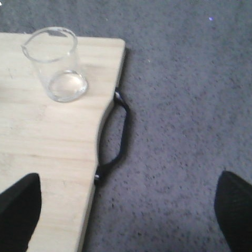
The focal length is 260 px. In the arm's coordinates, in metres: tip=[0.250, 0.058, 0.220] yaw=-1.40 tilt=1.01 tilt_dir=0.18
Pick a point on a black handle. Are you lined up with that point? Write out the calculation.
Black handle: at (125, 132)
Spot straight below the gripper: (137, 243)
Error right in the picture ≈ -0.008 m
Error up in the picture ≈ 0.098 m
Picture right, in the arm's axes = (cos(yaw), sin(yaw)) = (cos(-1.40), sin(-1.40)) = (0.170, -0.985)
Picture up, in the arm's axes = (-sin(yaw), cos(yaw)) = (0.985, 0.170)
Move = error right * picture right + error up * picture up = -0.008 * (0.170, -0.985) + 0.098 * (0.985, 0.170) = (0.095, 0.025) m
Goal = tip + move = (0.250, 0.058) + (0.095, 0.025) = (0.345, 0.083) m
Length of the move = sqrt(0.095^2 + 0.025^2) = 0.098 m
Lined up (within 0.02 m)? 0.098 >= 0.02, so no
